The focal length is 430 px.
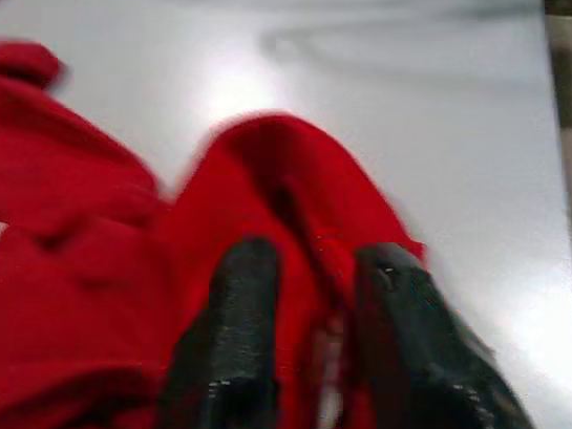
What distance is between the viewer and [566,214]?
161mm

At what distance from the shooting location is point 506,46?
0.717 feet

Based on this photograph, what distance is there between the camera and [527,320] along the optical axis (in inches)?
5.48

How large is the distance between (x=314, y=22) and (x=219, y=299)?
22.0 centimetres

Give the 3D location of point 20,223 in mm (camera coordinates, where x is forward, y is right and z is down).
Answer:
(167, -106, 4)

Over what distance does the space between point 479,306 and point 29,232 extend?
167mm

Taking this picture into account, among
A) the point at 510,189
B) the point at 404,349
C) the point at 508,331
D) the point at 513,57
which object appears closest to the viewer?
the point at 404,349

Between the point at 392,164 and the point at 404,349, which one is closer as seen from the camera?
the point at 404,349

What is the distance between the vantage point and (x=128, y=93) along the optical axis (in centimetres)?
23.5

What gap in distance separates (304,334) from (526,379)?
7.0 cm

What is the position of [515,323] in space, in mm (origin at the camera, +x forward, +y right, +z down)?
(139, 75, 36)

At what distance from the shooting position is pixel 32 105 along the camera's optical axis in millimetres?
216

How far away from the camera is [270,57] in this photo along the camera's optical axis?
9.32 inches

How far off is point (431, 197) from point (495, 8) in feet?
0.451

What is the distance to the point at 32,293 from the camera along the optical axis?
137mm

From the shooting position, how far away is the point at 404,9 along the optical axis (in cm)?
24.5

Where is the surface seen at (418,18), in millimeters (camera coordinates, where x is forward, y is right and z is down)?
(239, 73, -109)

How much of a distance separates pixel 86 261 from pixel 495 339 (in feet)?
0.465

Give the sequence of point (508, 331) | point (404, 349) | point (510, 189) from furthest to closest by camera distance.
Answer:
point (510, 189), point (508, 331), point (404, 349)

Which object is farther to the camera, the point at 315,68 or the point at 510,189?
the point at 315,68

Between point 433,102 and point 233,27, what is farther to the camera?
point 233,27

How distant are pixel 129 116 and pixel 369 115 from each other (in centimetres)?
12.4

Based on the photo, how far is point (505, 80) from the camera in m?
0.205
